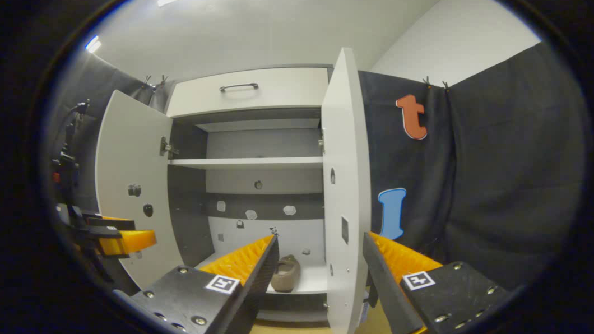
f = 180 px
Question: At what distance from the camera does pixel (317,88) appear? A rough figure will do.
Answer: 45 centimetres

Question: What's the camera depth reading for pixel (462,226)? A rough figure will do.
Answer: 61 centimetres

Question: What is the depth value of pixel (286,56)? A rough figure will do.
Answer: 177 centimetres

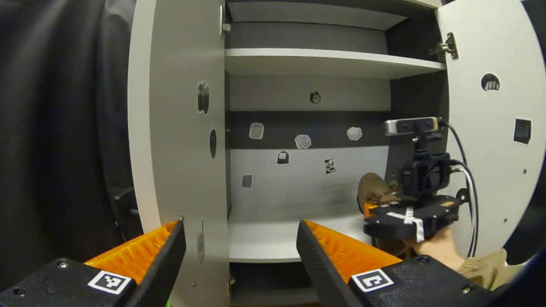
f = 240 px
Question: At what distance from the camera does pixel (251,128) appear? A rough figure will do.
Answer: 65 centimetres

Question: What's the camera depth reading for pixel (348,263)? A rough figure will do.
Answer: 10 centimetres

Question: What is the depth value of pixel (358,140)? A rough figure will do.
Answer: 67 centimetres

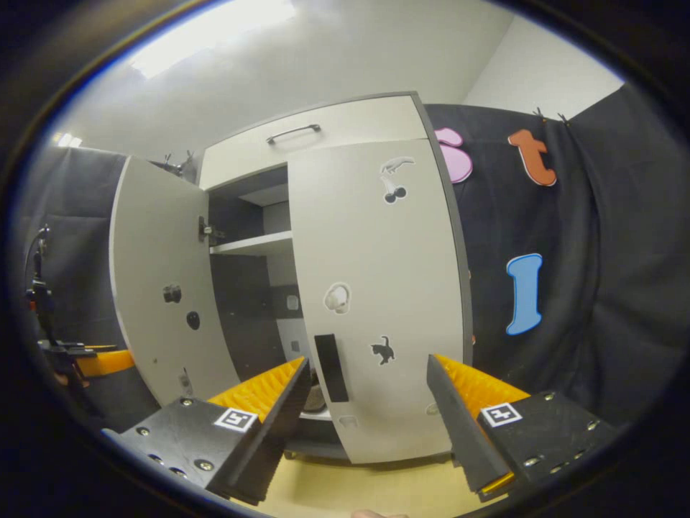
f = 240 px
Question: At what distance from the camera does pixel (242,324) appear? A rough figure will do.
Answer: 52 centimetres

Question: What's the camera depth reading for pixel (376,237)? A rough figure will do.
Answer: 33 centimetres

Question: What is the depth value of pixel (248,255)? A rough figure will do.
Answer: 59 centimetres

